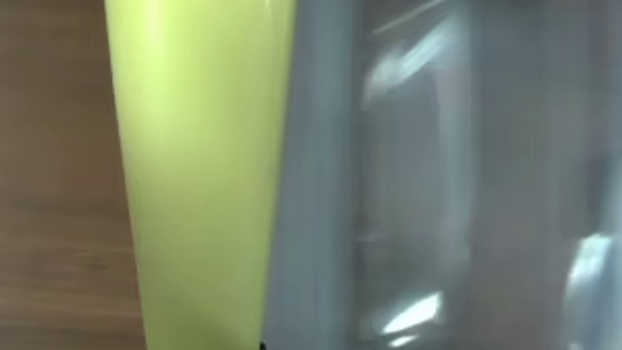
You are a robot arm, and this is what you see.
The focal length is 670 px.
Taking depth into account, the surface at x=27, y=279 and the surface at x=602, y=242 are 30.4 centimeters apart.
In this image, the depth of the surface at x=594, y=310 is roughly 39.0 centimeters.
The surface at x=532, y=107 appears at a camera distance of 37.5 centimeters.
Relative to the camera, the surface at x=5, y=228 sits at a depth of 26.7 centimeters.
